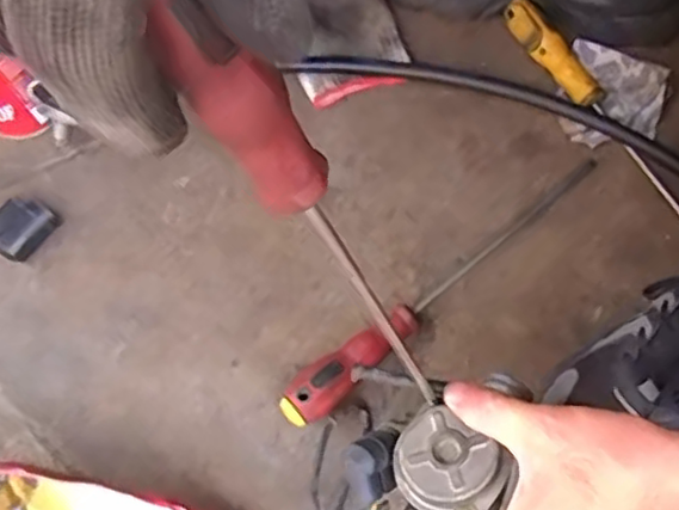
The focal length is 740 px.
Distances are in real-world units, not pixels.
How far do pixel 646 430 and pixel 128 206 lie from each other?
41.6 centimetres

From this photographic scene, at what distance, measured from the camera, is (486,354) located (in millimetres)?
528

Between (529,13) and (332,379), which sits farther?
(529,13)

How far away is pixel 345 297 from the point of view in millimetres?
546

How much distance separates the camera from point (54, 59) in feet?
0.468

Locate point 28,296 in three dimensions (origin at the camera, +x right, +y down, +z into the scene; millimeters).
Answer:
(-228, 33, 582)

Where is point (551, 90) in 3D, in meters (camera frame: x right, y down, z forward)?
(0.181, -0.139, 0.615)

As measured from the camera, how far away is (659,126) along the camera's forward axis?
59.4 centimetres

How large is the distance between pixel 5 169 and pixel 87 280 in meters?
0.134

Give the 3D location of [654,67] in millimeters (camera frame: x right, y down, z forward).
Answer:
(265, -157, 600)

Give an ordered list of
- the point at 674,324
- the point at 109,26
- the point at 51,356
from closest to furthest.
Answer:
the point at 109,26 → the point at 674,324 → the point at 51,356

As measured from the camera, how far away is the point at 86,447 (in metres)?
0.533

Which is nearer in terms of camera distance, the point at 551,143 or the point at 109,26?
the point at 109,26

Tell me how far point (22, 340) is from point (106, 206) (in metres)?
0.116

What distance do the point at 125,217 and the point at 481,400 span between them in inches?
13.07

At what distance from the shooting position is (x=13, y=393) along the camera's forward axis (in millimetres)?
560

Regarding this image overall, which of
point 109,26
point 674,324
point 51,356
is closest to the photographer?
point 109,26

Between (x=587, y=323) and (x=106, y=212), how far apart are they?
373mm

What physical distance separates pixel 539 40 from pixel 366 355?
1.006 ft

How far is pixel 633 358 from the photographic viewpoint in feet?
1.471

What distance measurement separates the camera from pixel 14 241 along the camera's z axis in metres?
0.576

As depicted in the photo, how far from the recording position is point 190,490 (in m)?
0.511
